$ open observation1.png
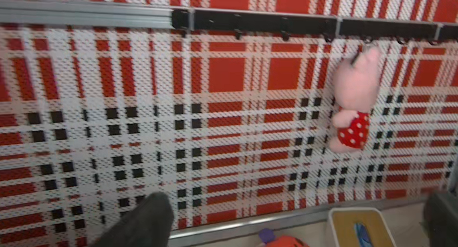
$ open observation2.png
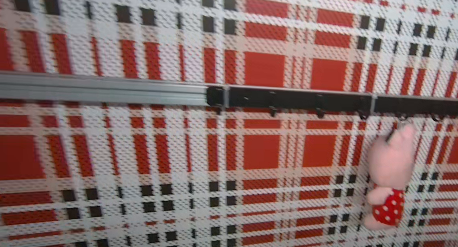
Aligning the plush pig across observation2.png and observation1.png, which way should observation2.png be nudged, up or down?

up

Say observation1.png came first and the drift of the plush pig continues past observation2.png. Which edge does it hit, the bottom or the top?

the bottom

